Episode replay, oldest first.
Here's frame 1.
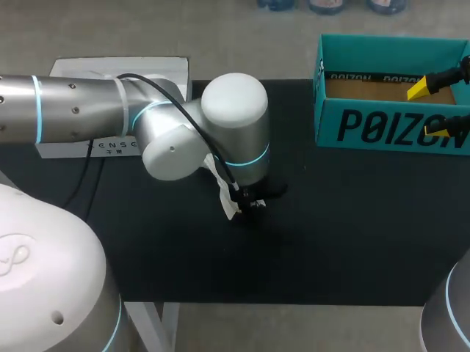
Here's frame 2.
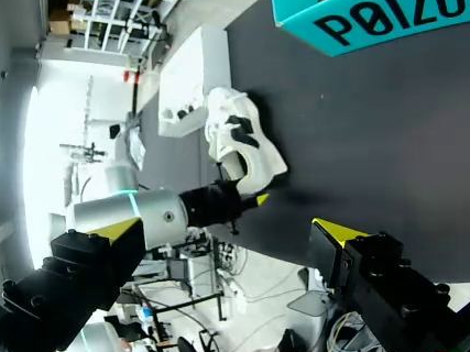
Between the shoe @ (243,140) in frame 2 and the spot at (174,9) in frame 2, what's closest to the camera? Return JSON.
{"answer": "shoe @ (243,140) in frame 2"}

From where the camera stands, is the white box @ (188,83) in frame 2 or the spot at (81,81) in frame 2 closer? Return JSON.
{"answer": "white box @ (188,83) in frame 2"}

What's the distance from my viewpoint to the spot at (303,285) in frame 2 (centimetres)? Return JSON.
{"answer_cm": 140}

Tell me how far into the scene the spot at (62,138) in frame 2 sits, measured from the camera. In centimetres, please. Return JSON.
{"answer_cm": 380}

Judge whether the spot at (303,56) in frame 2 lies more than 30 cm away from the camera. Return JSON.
{"answer": true}

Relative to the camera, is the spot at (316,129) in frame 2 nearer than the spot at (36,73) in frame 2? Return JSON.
{"answer": true}

